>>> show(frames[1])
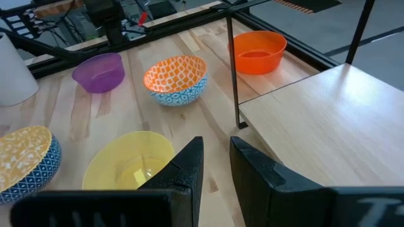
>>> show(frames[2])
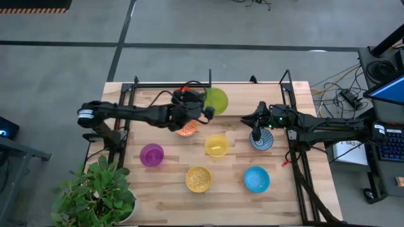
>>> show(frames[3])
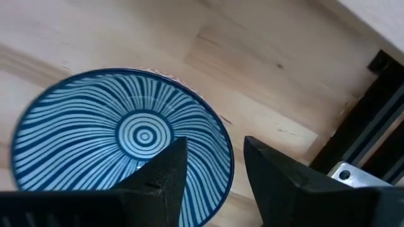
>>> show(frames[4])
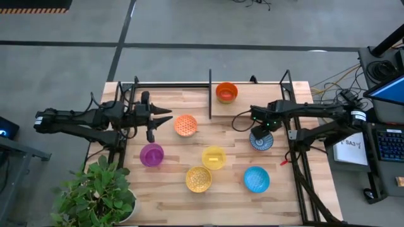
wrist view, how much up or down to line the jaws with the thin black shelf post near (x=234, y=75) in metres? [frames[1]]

Up 0.012 meters.

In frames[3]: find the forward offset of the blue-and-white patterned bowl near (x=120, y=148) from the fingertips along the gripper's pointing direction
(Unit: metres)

Approx. 0.043 meters.

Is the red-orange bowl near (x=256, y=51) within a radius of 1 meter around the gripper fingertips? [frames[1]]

Yes.

